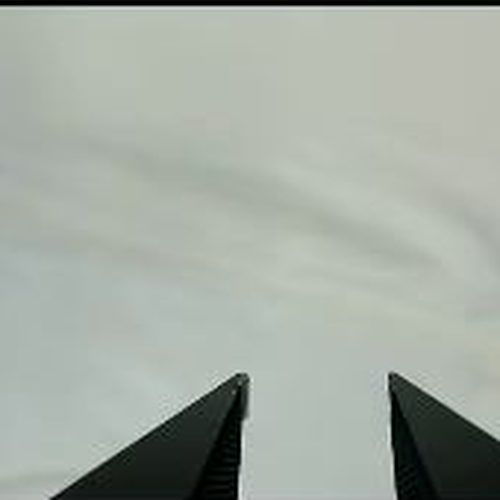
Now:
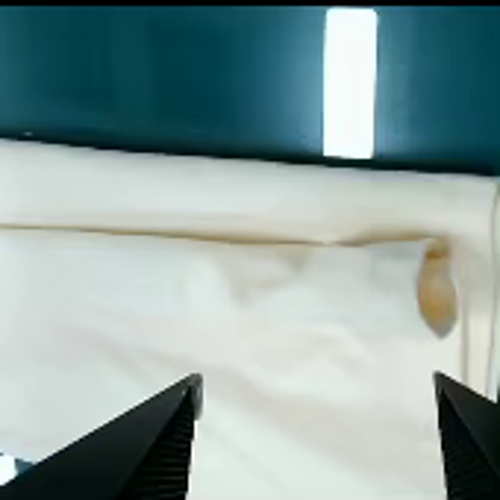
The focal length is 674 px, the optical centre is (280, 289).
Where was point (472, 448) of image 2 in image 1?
on the gripper
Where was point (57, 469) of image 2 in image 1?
on the gripper
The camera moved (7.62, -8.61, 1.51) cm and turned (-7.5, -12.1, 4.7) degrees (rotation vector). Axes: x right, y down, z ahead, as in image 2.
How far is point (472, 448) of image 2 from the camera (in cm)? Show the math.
Match in image 1: it moves with the camera, so can't triangulate
Estimated depth ~ 13.5 cm
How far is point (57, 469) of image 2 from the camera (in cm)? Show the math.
Match in image 1: it moves with the camera, so can't triangulate
Estimated depth ~ 11.6 cm
